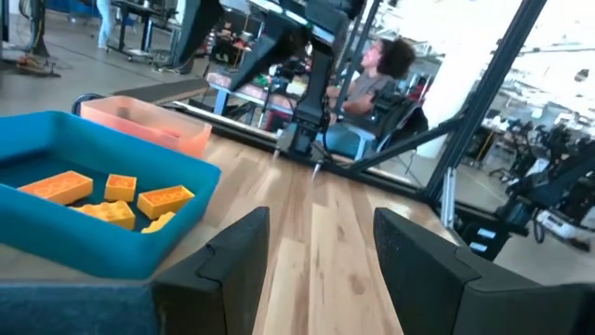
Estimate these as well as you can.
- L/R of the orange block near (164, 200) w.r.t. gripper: Left
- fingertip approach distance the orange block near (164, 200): 24.4 centimeters
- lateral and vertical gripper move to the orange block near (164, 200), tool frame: Left: 18.1 centimeters / down: 10.9 centimeters
